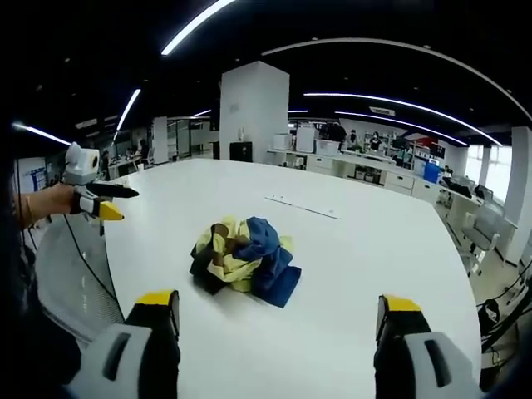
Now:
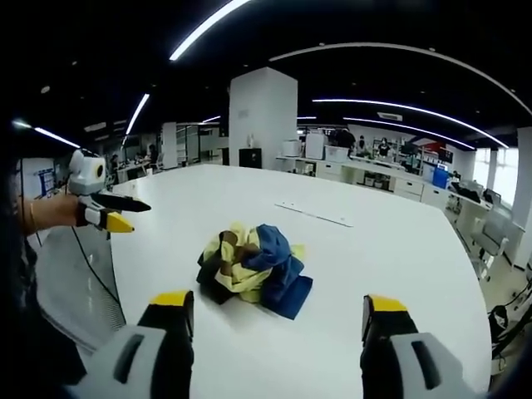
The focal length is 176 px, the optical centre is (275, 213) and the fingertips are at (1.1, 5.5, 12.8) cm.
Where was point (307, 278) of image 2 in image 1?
[296, 268]
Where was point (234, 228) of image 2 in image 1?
[225, 221]
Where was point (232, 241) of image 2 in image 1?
[223, 233]
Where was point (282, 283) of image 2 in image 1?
[271, 273]
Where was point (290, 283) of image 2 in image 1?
[279, 272]
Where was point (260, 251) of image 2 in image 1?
[250, 243]
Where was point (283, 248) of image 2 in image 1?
[272, 239]
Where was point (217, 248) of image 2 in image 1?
[209, 241]
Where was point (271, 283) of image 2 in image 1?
[261, 273]
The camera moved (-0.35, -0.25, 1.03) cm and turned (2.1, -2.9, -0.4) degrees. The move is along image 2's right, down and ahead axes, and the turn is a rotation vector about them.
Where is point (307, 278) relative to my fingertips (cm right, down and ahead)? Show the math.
In image 1: (296, 268)
Lens distortion: small
Corrected for the turn = (296, 268) rotated by (-2.1, 2.9, 0.4) degrees = (305, 276)
Disparity in x = 305 - 307 = -2 px, too small to triangulate
Depth ≈ 28.7 cm
Right of the camera ≈ 5.6 cm
Down from the camera ≈ 11.2 cm
From the fingertips = (right, down, depth) - fingertips = (5.6, 11.2, 28.7) - (1.1, 5.5, 12.8) = (4.5, 5.7, 15.9) cm
Between the fingers? no
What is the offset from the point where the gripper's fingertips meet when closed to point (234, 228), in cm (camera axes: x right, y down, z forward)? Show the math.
In image 1: (225, 221)
Lens distortion: small
Corrected for the turn = (225, 221) rotated by (-2.1, 2.9, 0.4) degrees = (234, 227)
Disparity in y = 227 - 228 = -1 px, too small to triangulate
Depth ≈ 35.9 cm
Right of the camera = (x - centre x) * depth / focal length = (234 - 275) * 35.9 / 176 = -8.4 cm
Down from the camera = (y - centre y) * depth / focal length = (228 - 213) * 35.9 / 176 = 3.1 cm
From the fingertips = (right, down, depth) - fingertips = (-8.4, 3.1, 35.9) - (1.1, 5.5, 12.8) = (-9.5, -2.4, 23.1) cm
Between the fingers? no
